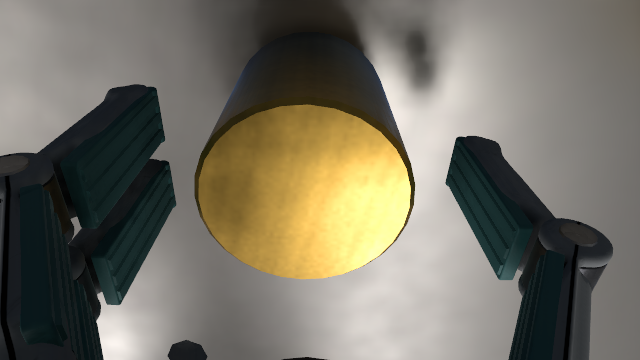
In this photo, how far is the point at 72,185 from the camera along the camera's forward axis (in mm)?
90

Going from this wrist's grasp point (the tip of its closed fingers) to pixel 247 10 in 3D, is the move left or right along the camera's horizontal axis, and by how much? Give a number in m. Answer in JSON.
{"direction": "left", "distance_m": 0.024}

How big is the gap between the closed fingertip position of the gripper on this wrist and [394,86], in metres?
0.062

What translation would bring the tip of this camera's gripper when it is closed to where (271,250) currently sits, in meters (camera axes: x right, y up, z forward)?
(-0.011, -0.025, -0.007)

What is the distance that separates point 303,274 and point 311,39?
0.081 metres

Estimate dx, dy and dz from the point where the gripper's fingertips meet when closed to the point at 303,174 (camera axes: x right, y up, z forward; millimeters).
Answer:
(-1, -2, -21)

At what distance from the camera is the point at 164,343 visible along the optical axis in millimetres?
260

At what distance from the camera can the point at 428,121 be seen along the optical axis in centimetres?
17.9

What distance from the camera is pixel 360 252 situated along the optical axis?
4.96 inches

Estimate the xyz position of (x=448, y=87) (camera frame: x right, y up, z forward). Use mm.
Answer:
(53, 38, 171)

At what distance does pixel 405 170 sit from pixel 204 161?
2.09 inches

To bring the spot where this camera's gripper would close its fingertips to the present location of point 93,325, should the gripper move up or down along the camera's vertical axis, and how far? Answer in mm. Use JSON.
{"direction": "down", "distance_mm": 36}

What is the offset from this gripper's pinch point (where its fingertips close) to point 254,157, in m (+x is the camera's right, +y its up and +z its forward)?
(-0.014, 0.002, -0.024)

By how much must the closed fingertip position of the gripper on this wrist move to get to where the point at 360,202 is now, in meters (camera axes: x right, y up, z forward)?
(0.015, -0.010, -0.017)

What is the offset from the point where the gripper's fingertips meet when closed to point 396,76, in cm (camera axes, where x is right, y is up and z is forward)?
(3.4, 3.8, 3.6)

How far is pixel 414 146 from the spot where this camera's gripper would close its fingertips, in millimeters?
71

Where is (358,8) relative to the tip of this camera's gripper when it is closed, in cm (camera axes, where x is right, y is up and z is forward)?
(1.8, 6.0, 2.2)

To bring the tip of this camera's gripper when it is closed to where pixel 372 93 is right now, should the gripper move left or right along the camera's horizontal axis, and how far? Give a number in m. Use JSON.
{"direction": "right", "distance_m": 0.019}

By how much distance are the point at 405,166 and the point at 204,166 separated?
5.3 cm

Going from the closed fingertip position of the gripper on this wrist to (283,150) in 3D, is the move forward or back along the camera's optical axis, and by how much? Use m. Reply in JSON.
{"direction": "back", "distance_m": 0.025}
